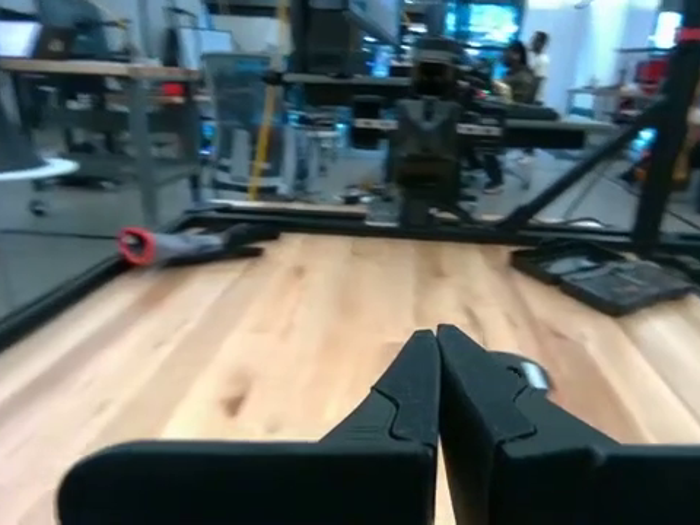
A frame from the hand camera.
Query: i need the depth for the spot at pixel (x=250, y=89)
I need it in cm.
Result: Approximately 260.2 centimeters
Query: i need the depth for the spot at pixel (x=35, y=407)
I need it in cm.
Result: Approximately 38.1 centimeters
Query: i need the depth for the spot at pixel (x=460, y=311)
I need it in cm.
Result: Approximately 53.4 centimeters
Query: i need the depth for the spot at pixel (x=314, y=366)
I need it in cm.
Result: Approximately 43.1 centimeters
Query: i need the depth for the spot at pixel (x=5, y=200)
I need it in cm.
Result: Approximately 387.4 centimeters
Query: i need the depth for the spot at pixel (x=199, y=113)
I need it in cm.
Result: Approximately 333.2 centimeters
